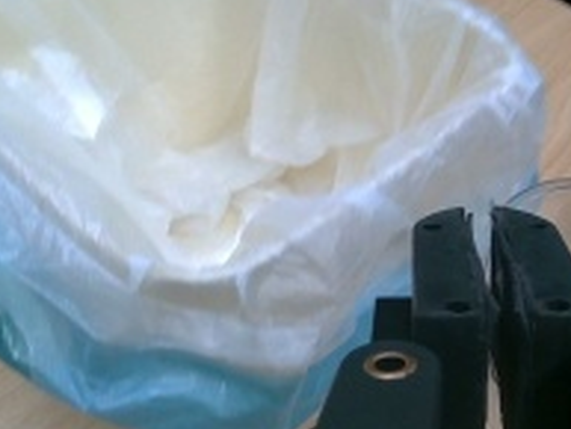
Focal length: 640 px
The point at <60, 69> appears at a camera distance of 262 mm.
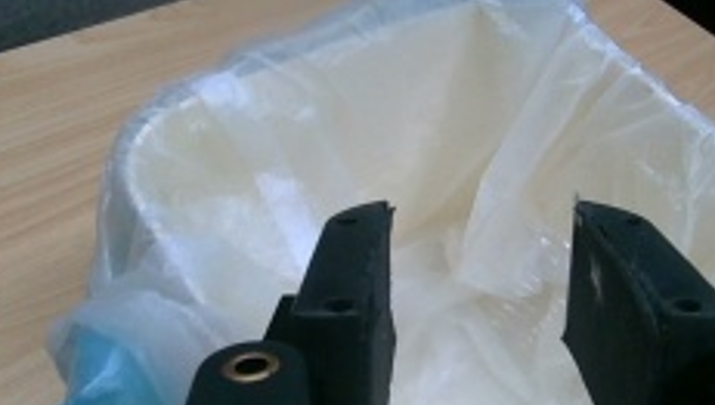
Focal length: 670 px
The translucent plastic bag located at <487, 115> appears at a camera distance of 251 mm.
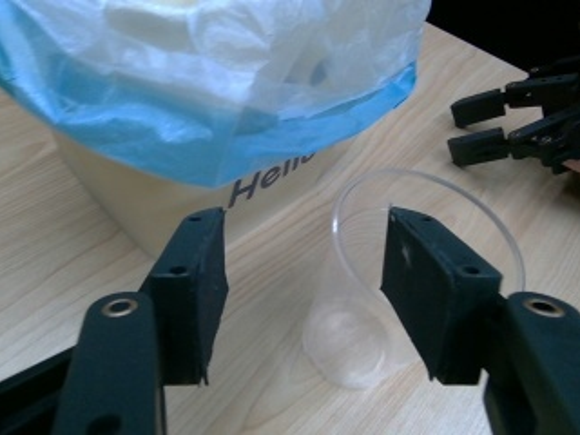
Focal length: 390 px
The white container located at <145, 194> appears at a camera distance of 176 mm.
